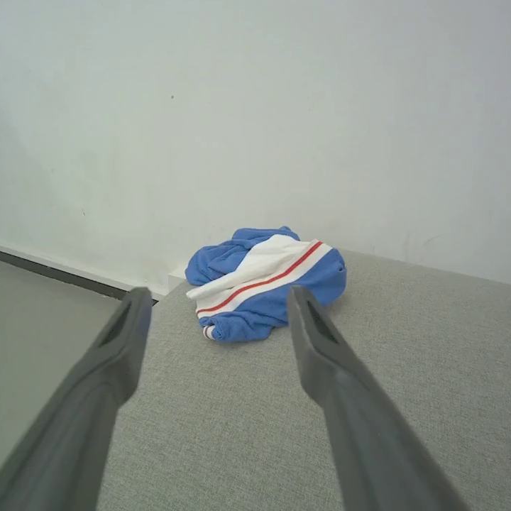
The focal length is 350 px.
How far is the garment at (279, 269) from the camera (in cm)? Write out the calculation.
Actual span ≈ 15.4 cm
Opposite edges: (196, 311), (328, 245)
Span in pixels = sqrt((328 - 196)^2 + (311 - 245)^2) = 148 px
Distance = focal length * actual span / span in pixels = 350 * 15.4 / 148 = 36.4 cm
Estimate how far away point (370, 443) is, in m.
0.06
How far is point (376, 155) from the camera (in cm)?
62.5
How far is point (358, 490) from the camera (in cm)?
5.8
